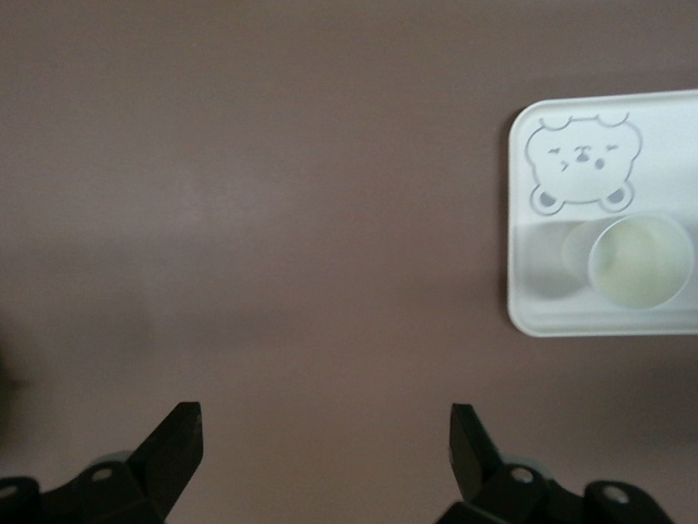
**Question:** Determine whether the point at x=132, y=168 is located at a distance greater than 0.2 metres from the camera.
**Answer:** yes

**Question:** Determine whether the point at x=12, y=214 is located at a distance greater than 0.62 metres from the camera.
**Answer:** no

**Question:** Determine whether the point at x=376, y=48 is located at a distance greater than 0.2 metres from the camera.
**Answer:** yes

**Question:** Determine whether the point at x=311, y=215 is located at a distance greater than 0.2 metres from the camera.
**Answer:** yes

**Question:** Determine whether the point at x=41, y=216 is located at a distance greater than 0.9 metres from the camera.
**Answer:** no

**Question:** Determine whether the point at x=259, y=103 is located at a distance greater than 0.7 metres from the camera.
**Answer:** no

